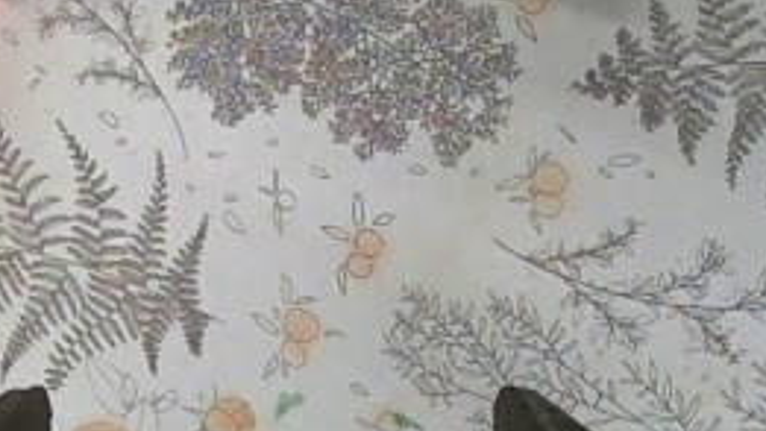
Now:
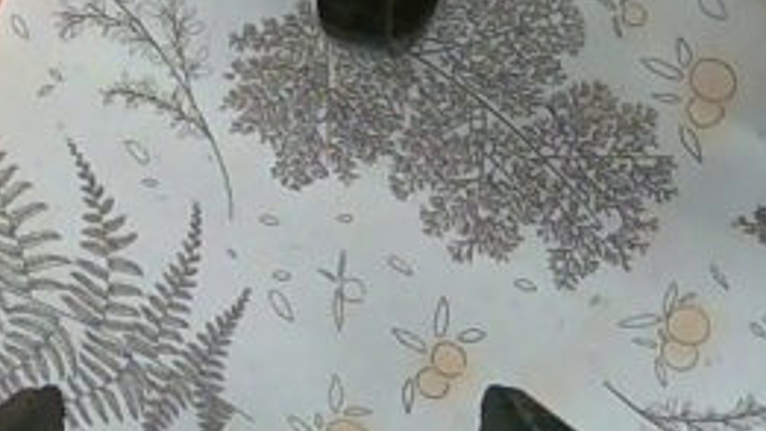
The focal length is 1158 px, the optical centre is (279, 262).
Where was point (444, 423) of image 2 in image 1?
[373, 298]
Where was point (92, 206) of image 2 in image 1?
[80, 170]
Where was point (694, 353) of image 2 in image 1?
[558, 201]
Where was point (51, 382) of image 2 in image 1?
[66, 324]
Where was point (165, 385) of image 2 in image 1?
[155, 307]
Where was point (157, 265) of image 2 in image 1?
[135, 208]
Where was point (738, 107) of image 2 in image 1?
out of view
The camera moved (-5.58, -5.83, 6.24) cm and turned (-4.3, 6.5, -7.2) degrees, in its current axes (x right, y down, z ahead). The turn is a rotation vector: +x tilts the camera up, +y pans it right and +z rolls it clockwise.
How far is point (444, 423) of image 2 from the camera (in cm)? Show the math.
In image 1: (373, 298)
Lens distortion: small
With the camera's turn undone = (373, 298) rotated by (4.3, -6.5, 7.2) degrees = (242, 214)
Shift in y = 214 − 423 = -209 px
Pixels from centre = 214 − 262 = -48 px
Depth = (focal length × move down − pixels from centre × move ahead) / shift = (1158 × (-5.83) − (-48) × 6.24) / (-209) = (-6751.14 − (-299.52)) / (-209) = -6451.62 / (-209) = 30.9 cm
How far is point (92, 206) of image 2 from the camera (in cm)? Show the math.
In image 1: (80, 170)
Lens distortion: small
With the camera's turn undone = (80, 170) rotated by (4.3, -6.5, 7.2) degrees = (-42, 45)
Shift in y = 45 − 206 = -161 px
Pixels from centre = 45 − 262 = -217 px
Depth = (focal length × move down − pixels from centre × move ahead) / shift = (1158 × (-5.83) − (-217) × 6.24) / (-161) = (-6751.14 − (-1354.08)) / (-161) = -5397.06 / (-161) = 33.5 cm
